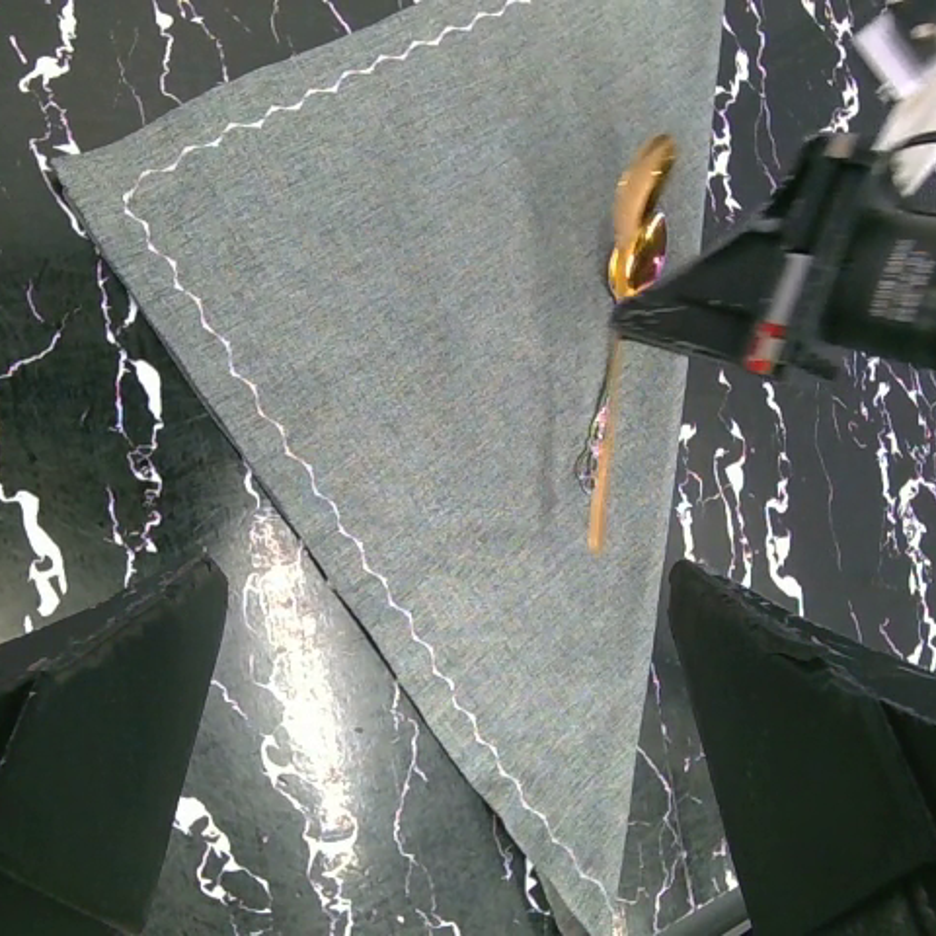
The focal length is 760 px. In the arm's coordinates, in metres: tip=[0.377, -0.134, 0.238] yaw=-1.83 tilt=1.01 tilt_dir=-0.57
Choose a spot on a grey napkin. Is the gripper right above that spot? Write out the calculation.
Grey napkin: at (355, 238)
Where the gripper would land: (241, 543)
Offset right in the picture ≈ 0.049 m
Offset up in the picture ≈ 0.151 m
Picture right, in the arm's axes = (cos(yaw), sin(yaw)) = (cos(-1.83), sin(-1.83)) = (-0.256, -0.967)
Picture up, in the arm's axes = (-sin(yaw), cos(yaw)) = (0.967, -0.256)
Move = offset right · picture right + offset up · picture up = 0.049 · (-0.256, -0.967) + 0.151 · (0.967, -0.256) = (0.133, -0.086) m
Target = tip + move = (0.377, -0.134) + (0.133, -0.086) = (0.510, -0.220) m
Distance to move = √(0.133² + (-0.086)²) = 0.158 m
Lined up (within 0.02 m)? 0.158 ≥ 0.02, so no
